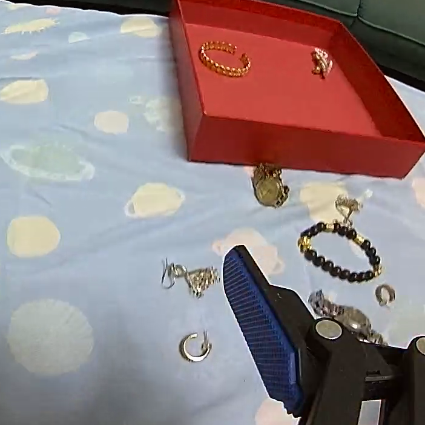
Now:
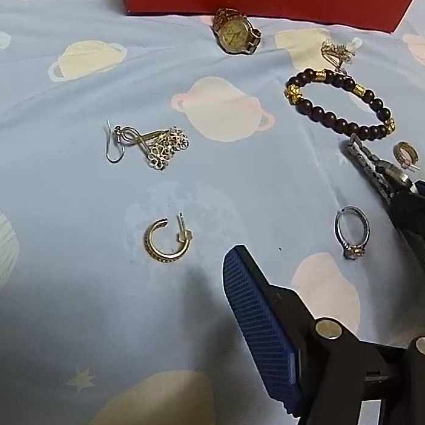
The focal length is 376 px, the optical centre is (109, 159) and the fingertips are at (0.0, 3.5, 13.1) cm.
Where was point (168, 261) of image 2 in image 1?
[193, 362]
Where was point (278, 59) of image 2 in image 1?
[299, 212]
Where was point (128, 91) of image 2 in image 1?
[182, 234]
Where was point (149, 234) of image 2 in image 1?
[183, 342]
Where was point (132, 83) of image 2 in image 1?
[186, 227]
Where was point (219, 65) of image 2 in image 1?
[252, 217]
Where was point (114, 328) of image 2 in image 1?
[152, 399]
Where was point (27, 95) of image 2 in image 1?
[107, 226]
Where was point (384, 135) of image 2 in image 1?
[370, 279]
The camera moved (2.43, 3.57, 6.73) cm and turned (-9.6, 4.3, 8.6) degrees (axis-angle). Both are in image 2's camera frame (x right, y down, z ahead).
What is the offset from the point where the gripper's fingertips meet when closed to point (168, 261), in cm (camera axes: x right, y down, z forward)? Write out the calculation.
Same point in image 1: (193, 362)
Lens distortion: too large to triangulate
Depth ~ 14.0 cm
Right of the camera ~ 2.3 cm
Down from the camera ~ 4.0 cm
Offset = (right, down, depth) - fingertips = (2.3, 4.0, 14.0) - (0.0, 3.5, 13.1) = (2.3, 0.5, 0.9) cm
Between the fingers? maybe
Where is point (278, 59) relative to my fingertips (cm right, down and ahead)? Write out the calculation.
Same point in image 1: (299, 212)
Lens distortion: too large to triangulate
Depth ~ 20.6 cm
Right of the camera ~ 10.3 cm
Down from the camera ~ -6.1 cm
Offset = (right, down, depth) - fingertips = (10.3, -6.1, 20.6) - (0.0, 3.5, 13.1) = (10.3, -9.6, 7.5) cm
Between the fingers? no
